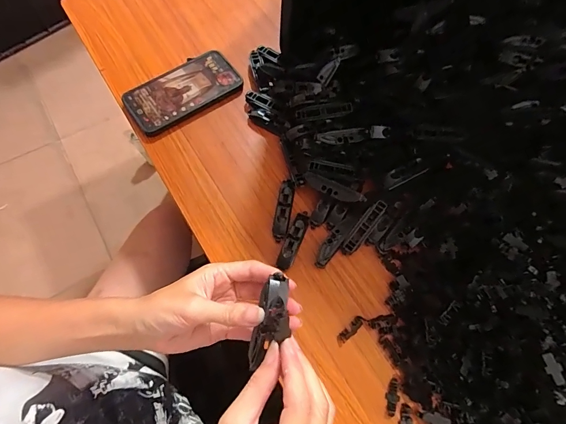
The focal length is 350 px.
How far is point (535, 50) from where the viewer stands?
1.585 feet

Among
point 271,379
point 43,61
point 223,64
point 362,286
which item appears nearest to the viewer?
point 271,379

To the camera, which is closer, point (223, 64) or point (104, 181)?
point (223, 64)

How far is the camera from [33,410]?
27.5cm

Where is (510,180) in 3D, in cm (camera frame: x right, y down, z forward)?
(27.8, -3.8, 42.2)

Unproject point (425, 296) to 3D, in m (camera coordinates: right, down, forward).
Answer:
(0.158, 0.094, 0.384)

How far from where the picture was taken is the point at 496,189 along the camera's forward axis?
41.7 cm

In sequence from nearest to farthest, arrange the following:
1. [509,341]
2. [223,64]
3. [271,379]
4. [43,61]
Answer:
[271,379], [509,341], [223,64], [43,61]

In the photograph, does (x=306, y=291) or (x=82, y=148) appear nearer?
(x=306, y=291)

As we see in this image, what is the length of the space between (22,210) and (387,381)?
3.927 feet

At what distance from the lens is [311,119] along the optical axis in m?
0.458

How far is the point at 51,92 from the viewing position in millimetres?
1263

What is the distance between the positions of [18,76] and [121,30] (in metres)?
1.010

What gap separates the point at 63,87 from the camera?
1.264 m

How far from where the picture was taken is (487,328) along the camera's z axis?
0.351 m

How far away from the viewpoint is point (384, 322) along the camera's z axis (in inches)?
15.32

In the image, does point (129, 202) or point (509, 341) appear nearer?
point (509, 341)

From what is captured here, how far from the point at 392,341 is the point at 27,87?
1505 millimetres

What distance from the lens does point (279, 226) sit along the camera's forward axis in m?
0.421

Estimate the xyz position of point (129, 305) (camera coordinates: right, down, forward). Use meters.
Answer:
(-0.124, 0.076, 0.281)

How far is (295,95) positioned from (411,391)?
14.95 inches

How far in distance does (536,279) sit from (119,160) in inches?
47.36

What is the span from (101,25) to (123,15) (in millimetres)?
40
